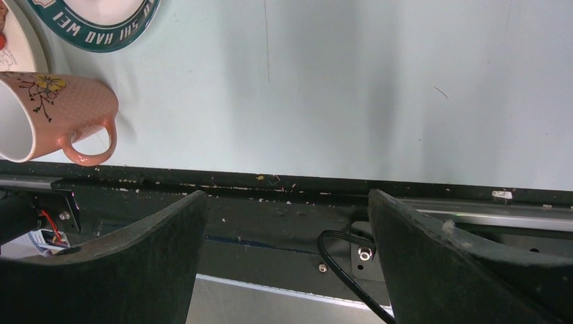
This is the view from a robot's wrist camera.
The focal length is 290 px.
If the gripper moved sideways into the mug, which side of the gripper, right or left, would lead into the contact, as the camera sees it?
Answer: Left
Would the mug be in the half of this photo touching the neighbouring image if the neighbour went on the left?
Answer: Yes
